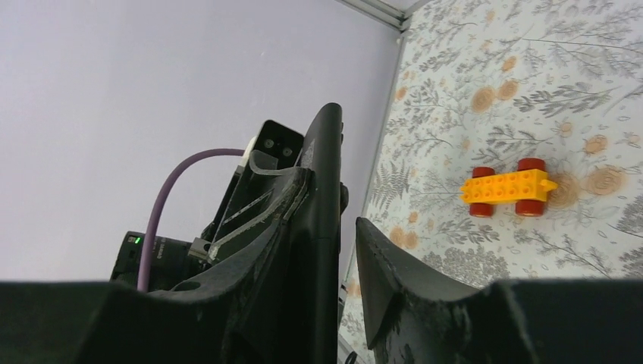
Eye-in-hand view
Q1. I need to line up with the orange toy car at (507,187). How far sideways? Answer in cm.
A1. right 21

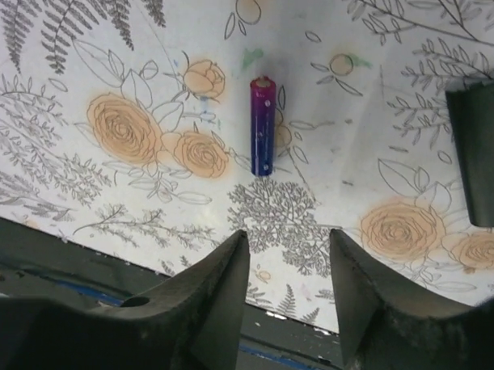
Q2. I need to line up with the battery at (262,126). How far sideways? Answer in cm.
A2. left 1

